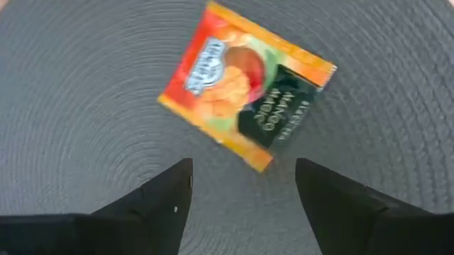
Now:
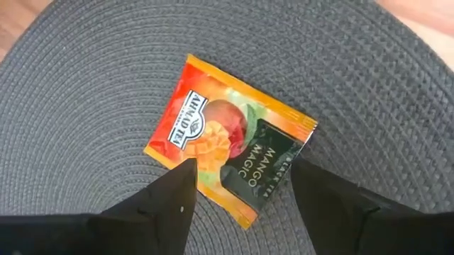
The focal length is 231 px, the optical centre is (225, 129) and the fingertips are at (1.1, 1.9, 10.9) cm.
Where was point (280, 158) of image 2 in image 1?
[298, 102]
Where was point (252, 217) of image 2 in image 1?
[267, 161]
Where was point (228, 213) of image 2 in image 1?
[244, 159]
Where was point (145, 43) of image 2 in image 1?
out of view
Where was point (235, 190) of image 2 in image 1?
[252, 135]
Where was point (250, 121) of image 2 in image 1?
[268, 66]
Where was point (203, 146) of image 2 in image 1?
[221, 92]
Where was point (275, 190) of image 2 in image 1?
[291, 135]
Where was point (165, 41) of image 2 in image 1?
out of view
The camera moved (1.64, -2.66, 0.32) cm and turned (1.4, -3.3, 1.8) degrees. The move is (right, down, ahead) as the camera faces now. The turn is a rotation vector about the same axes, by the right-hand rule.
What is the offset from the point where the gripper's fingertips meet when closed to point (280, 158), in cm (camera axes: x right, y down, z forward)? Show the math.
Same point in image 1: (298, 102)
Lens distortion: small
With the camera's turn undone = (298, 102) rotated by (-1.4, 3.3, -1.8) degrees = (312, 105)
Shift in y = 105 - 158 = -53 px
Pixels from centre = 105 - 129 = -24 px
Depth = (focal length * move down - pixels from centre * move ahead) / shift = (231 * (-2.66) - (-24) * 0.32) / (-53) = (-614.46 - (-7.68)) / (-53) = -606.78 / (-53) = 11.4 cm
Right of the camera = (x - centre x) * depth / focal length = (280 - 225) * 11.4 / 231 = 2.7 cm
Down from the camera = (y - centre y) * depth / focal length = (158 - 129) * 11.4 / 231 = 1.4 cm
From the fingertips = (right, down, depth) - fingertips = (2.7, 1.4, 11.4) - (1.1, 1.9, 10.9) = (1.6, -0.5, 0.5) cm
If I closed now, would that point be between the fingertips? maybe
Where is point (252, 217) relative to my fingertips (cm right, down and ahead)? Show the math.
Same point in image 1: (267, 161)
Lens distortion: small
With the camera's turn undone = (267, 161) rotated by (-1.4, 3.3, -1.8) degrees = (282, 166)
Shift in y = 166 - 217 = -51 px
Pixels from centre = 166 - 129 = 37 px
Depth = (focal length * move down - pixels from centre * move ahead) / shift = (231 * (-2.66) - 37 * 0.32) / (-51) = (-614.46 - 11.84) / (-51) = -626.3 / (-51) = 12.3 cm
Right of the camera = (x - centre x) * depth / focal length = (252 - 225) * 12.3 / 231 = 1.4 cm
Down from the camera = (y - centre y) * depth / focal length = (217 - 129) * 12.3 / 231 = 4.7 cm
From the fingertips = (right, down, depth) - fingertips = (1.4, 4.7, 12.3) - (1.1, 1.9, 10.9) = (0.3, 2.8, 1.4) cm
If I closed now, would that point be between the fingertips? no
